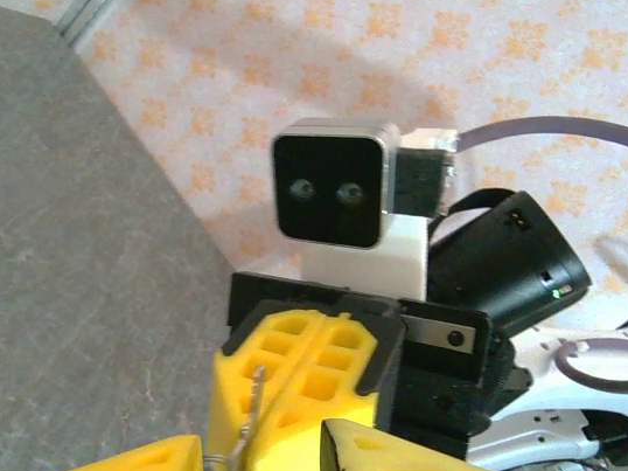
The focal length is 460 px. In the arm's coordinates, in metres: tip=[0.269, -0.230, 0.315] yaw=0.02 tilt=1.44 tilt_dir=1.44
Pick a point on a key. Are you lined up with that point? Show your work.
Key: at (255, 395)
Going straight down, the gripper lands: below the picture
Gap right in the picture ~ 0.009 m
Gap up in the picture ~ 0.023 m
Picture right, in the arm's axes = (cos(yaw), sin(yaw)) = (cos(0.02), sin(0.02)) = (1.000, 0.020)
Picture up, in the arm's axes = (-sin(yaw), cos(yaw)) = (-0.020, 1.000)
Move = gap right * picture right + gap up * picture up = 0.009 * (1.000, 0.020) + 0.023 * (-0.020, 1.000) = (0.009, 0.023) m
Target = tip + move = (0.269, -0.230) + (0.009, 0.023) = (0.278, -0.207) m
Distance to move = sqrt(0.009**2 + 0.023**2) = 0.025 m
Lined up (within 0.02 m)? 0.025 >= 0.02, so no
